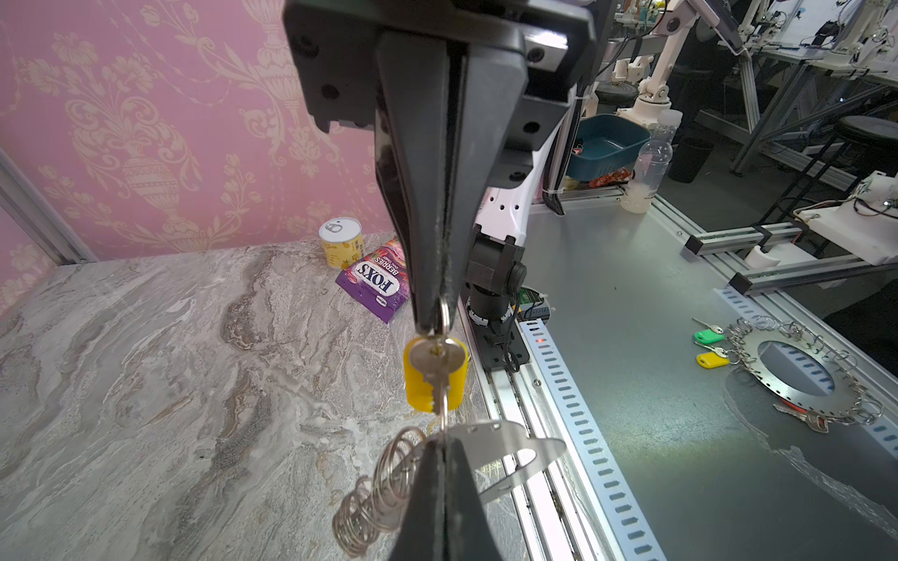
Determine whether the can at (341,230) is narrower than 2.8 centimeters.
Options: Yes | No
No
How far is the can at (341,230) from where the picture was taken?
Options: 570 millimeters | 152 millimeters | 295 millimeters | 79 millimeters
570 millimeters
